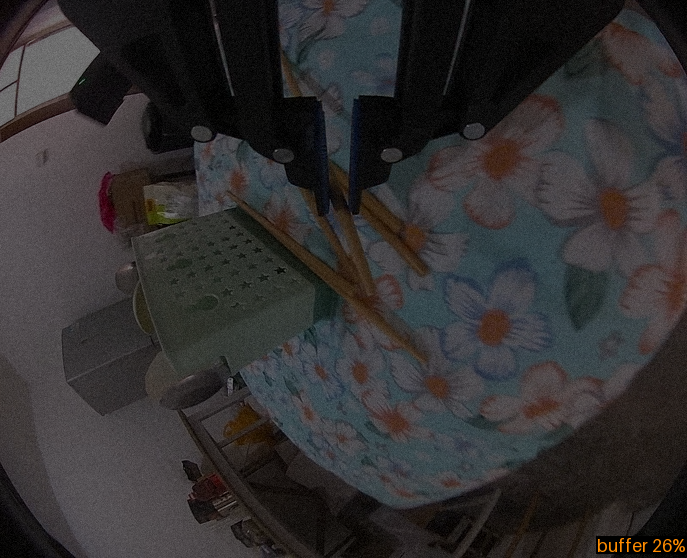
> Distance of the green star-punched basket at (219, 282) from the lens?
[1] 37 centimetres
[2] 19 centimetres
2
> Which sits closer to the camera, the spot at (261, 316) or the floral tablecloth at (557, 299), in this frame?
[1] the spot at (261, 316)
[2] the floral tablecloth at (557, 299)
2
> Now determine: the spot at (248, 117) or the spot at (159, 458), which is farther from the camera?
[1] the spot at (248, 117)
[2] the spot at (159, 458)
2
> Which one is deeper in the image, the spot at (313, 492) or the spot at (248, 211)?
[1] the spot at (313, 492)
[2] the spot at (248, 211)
1
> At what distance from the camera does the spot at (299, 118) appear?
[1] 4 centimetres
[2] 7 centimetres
2
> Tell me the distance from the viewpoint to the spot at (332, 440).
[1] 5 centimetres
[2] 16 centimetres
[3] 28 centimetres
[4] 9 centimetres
3
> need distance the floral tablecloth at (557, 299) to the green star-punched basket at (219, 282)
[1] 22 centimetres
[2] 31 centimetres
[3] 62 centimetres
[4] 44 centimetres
1
